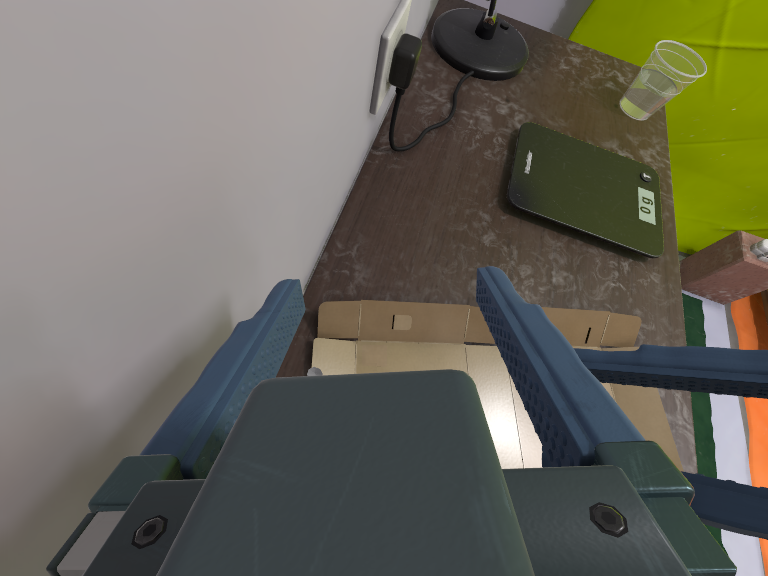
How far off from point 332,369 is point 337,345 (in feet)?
0.080

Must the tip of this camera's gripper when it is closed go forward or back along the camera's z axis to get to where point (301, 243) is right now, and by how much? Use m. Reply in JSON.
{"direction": "forward", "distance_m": 0.141}

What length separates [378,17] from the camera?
0.974 ft

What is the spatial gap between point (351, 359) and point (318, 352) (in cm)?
3.4

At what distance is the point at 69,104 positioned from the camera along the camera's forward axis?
0.075 meters

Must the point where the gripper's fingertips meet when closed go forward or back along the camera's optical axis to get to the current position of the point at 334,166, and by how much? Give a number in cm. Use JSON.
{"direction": "forward", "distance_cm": 16.1}

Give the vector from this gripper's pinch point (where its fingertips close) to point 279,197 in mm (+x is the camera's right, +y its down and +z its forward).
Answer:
(-65, -55, 48)

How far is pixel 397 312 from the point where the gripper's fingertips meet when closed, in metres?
0.198

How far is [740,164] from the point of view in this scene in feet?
3.927

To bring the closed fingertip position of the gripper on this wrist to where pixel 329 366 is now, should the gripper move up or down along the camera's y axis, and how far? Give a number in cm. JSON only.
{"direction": "down", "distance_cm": 7.5}

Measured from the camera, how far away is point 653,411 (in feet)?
1.227

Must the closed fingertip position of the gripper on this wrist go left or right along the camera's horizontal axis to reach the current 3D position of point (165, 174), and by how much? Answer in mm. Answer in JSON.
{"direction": "left", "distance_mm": 70}

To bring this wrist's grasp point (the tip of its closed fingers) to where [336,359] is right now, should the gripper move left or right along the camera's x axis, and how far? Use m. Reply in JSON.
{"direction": "left", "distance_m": 0.049}

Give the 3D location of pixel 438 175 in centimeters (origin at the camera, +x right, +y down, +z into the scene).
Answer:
(7.3, -15.1, 48.2)

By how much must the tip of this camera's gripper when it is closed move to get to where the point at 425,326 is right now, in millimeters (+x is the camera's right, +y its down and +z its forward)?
(41, 39, 204)

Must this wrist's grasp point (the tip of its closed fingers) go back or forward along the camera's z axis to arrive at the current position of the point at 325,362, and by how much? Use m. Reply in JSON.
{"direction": "forward", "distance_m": 0.176}

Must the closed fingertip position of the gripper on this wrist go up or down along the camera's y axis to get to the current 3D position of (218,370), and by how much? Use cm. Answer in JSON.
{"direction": "down", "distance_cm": 2.4}

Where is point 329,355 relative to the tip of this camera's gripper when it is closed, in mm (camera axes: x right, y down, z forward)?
(-55, 65, 181)

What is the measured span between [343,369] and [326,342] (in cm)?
3.1

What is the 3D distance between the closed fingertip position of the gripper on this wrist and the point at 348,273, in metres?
0.235
